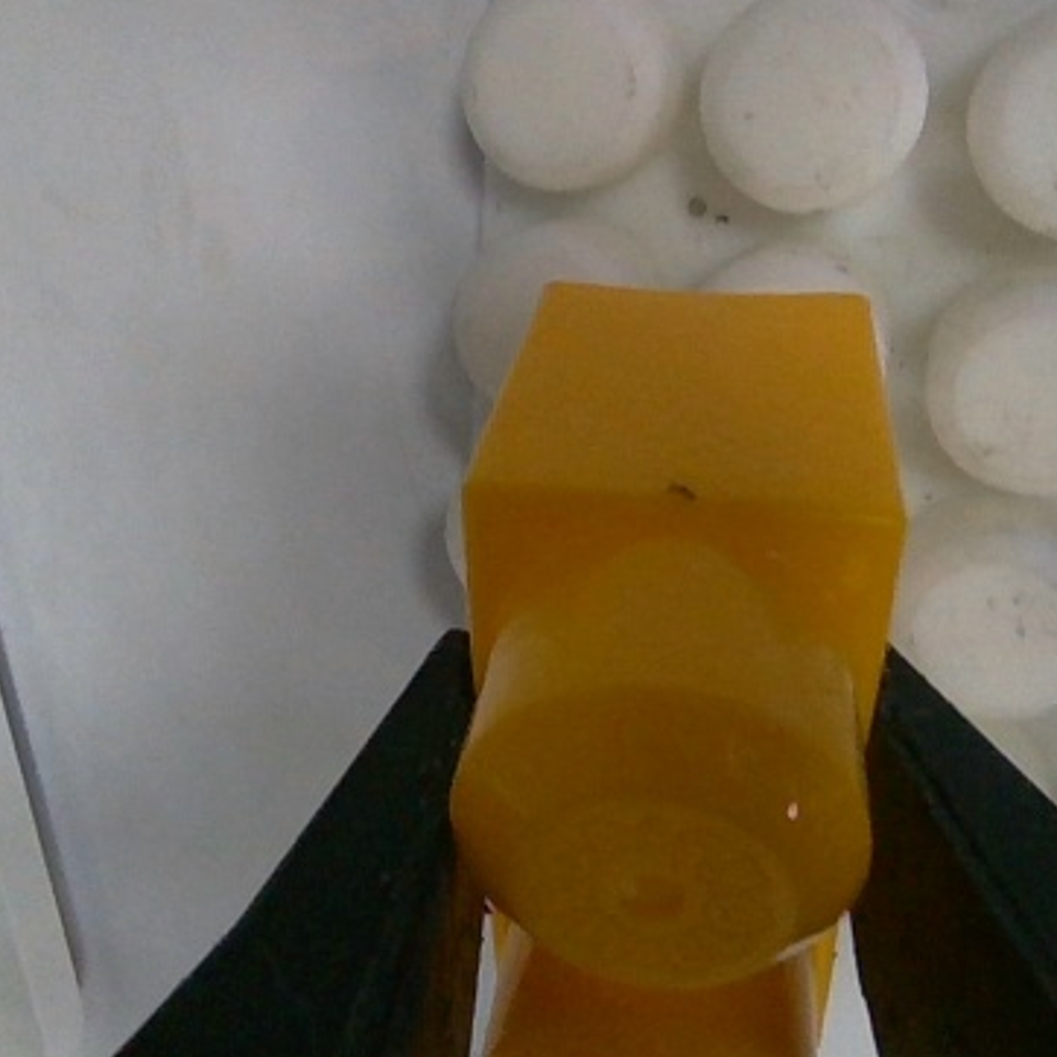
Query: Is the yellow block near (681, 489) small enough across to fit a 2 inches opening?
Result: Yes.
